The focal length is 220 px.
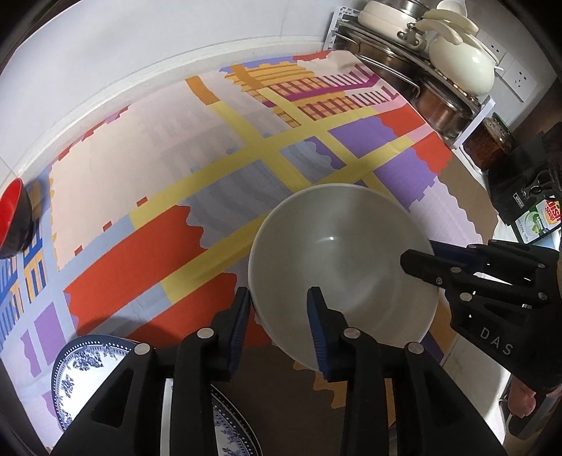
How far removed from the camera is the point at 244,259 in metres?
0.18

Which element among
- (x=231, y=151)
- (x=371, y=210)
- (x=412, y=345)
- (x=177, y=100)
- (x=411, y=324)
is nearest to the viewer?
(x=412, y=345)

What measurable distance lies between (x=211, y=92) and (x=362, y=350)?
0.35 meters

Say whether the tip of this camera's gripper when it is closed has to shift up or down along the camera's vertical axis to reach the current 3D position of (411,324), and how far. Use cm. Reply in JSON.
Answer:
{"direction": "down", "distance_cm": 2.0}

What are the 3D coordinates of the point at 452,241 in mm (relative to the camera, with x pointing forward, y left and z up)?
(221, -233, -3)

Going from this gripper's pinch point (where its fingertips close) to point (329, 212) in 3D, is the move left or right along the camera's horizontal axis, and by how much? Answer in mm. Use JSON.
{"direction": "right", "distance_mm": 37}

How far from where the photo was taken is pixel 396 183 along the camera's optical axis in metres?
0.24

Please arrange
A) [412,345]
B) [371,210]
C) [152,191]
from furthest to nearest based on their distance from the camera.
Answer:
[152,191], [371,210], [412,345]

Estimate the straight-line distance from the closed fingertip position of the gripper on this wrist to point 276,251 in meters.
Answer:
0.03

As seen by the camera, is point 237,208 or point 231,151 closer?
point 237,208

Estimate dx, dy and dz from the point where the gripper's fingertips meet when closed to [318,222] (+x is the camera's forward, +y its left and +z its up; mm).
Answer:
(25, -29, 46)

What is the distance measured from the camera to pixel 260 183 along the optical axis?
210 mm

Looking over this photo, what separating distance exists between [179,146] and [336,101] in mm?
251

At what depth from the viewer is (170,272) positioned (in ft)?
0.54

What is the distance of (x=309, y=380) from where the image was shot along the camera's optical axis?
0.481 ft

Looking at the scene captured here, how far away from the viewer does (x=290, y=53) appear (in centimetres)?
33.3

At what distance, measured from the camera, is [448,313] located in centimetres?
18.2

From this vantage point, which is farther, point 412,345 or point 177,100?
point 177,100

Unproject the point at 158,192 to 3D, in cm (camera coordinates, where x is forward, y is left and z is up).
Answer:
(19.2, 12.2, 4.7)

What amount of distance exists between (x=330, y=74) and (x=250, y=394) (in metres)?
0.52

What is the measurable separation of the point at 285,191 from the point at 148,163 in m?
0.16

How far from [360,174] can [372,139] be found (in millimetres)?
85

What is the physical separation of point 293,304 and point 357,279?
55 mm

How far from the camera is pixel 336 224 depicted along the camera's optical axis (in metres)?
0.16

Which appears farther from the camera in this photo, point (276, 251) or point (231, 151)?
point (231, 151)

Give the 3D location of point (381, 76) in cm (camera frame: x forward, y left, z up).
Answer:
(31.9, -21.8, 34.1)

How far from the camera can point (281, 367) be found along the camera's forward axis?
5.85 inches
